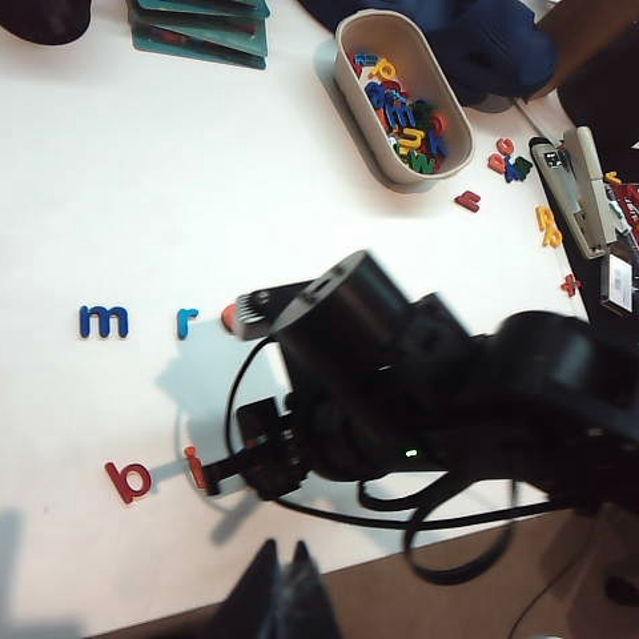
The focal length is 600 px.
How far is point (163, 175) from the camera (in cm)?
52.2
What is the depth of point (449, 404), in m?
0.258
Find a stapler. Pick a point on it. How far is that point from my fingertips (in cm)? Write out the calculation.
Where the fingertips would meet: at (283, 563), depth ≈ 9.5 cm
Stapler: at (569, 169), depth ≈ 77.2 cm
Forward = object depth - fingertip depth = 77.2 - 9.5 = 67.7 cm
Right of the fingertips ≈ 29.7 cm
Down from the fingertips ≈ -23.1 cm
Total distance = √(forward² + right² + down²) = √(67.7² + 29.7² + (-23.1)²) = 77.5 cm
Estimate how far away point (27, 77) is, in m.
0.495
